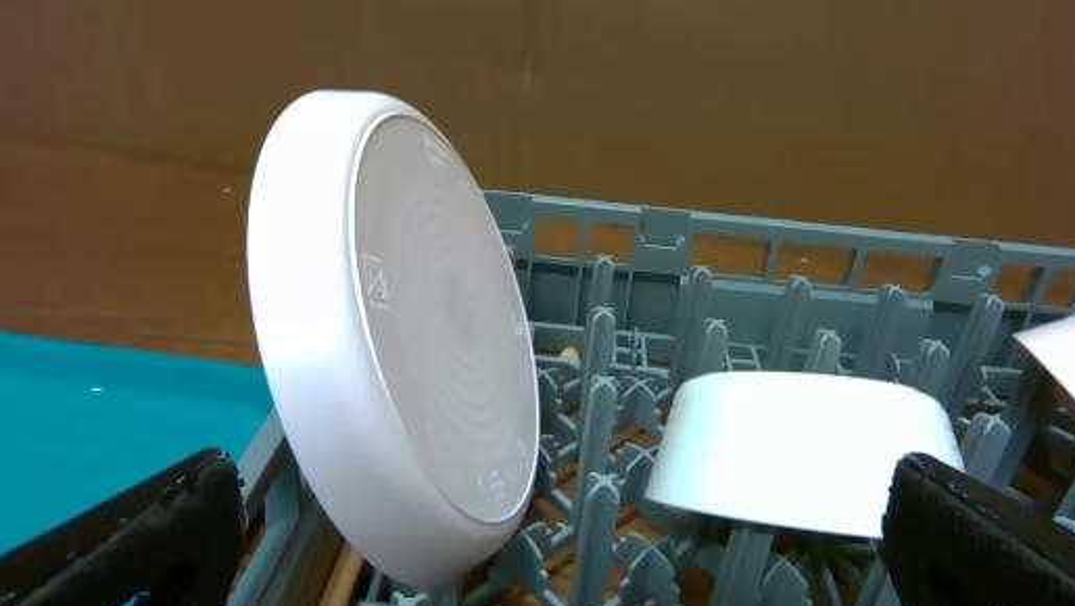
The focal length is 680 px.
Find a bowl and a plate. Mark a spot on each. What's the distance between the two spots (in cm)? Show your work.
Bowl: pixel (798, 458), depth ≈ 21.0 cm
Plate: pixel (403, 358), depth ≈ 19.7 cm
Offset in the image plane ≈ 12.4 cm
Depth offset = 21.0 − 19.7 = 1.3 cm
Total distance = √(offset in the image plane² + depth offset²) = √(12.4² + 1.3²) = 12.5 cm
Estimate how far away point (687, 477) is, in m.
0.23
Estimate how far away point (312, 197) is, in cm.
18.7
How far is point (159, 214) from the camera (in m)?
0.58
